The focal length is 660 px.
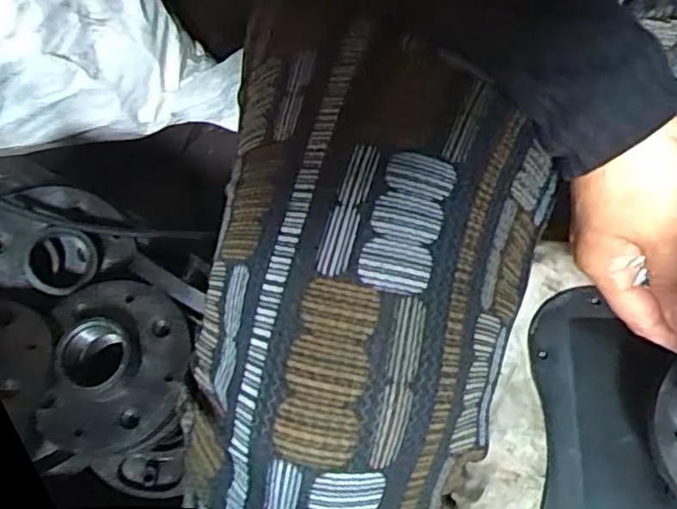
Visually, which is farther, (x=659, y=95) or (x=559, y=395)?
(x=559, y=395)

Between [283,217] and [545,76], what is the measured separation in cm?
13.3

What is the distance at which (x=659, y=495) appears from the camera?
35.9 cm

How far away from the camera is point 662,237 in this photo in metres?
0.29

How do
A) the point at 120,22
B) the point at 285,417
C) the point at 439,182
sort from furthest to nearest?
the point at 120,22 > the point at 439,182 > the point at 285,417

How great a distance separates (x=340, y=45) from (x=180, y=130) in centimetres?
47.7

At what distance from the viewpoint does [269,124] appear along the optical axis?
0.29m

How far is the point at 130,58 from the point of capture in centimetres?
67.3

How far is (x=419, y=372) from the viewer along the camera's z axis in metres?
0.23

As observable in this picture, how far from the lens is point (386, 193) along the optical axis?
253 millimetres

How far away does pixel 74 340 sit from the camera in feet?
1.23

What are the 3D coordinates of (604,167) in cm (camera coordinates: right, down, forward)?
(11.6, -3.8, 28.9)

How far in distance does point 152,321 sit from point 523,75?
9.48 inches

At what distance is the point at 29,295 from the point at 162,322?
0.309 feet

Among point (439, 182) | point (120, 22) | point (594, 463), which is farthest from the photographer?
point (120, 22)

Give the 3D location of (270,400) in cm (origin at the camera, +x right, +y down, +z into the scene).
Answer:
(-2.3, 5.0, 22.5)

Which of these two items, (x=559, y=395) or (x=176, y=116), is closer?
(x=559, y=395)

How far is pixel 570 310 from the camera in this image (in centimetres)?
41.4

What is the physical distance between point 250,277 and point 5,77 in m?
0.49

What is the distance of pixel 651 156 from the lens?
0.928ft

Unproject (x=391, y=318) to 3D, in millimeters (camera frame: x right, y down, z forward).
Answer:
(19, 23, 234)

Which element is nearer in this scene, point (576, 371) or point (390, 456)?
point (390, 456)

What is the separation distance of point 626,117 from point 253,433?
7.75 inches
